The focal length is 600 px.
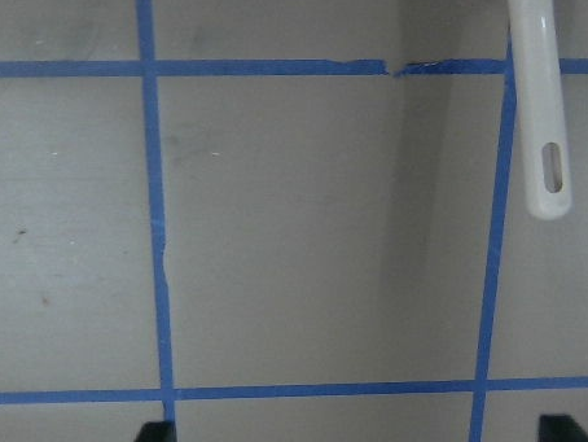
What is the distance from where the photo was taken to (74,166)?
0.404m

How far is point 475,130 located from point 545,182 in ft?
0.279

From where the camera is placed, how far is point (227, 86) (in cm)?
39.1

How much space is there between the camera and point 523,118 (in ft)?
1.059

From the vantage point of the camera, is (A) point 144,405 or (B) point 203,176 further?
(A) point 144,405

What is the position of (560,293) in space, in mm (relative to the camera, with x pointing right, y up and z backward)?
(197, -54, -441)

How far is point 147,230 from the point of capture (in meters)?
0.419

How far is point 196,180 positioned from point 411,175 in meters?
0.147

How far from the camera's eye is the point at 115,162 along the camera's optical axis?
40.4 cm

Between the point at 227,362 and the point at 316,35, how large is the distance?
0.243 metres

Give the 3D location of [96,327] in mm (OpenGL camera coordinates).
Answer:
(-143, -77, -440)

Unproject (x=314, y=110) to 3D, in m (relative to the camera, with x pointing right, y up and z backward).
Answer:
(0.013, 0.073, -0.397)

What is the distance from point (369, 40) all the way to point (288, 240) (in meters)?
0.145

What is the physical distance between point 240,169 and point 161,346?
0.147m

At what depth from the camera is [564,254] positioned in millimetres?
431

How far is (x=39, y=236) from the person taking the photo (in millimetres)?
418

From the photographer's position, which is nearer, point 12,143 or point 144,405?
point 12,143

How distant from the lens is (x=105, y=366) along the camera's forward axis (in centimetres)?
45.0

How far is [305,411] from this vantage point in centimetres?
46.6

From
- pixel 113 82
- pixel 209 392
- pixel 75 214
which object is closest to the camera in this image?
pixel 113 82

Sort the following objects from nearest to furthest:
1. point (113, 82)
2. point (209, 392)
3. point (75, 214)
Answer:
point (113, 82), point (75, 214), point (209, 392)

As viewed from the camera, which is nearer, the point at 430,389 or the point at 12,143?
the point at 12,143

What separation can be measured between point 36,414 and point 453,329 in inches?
12.65
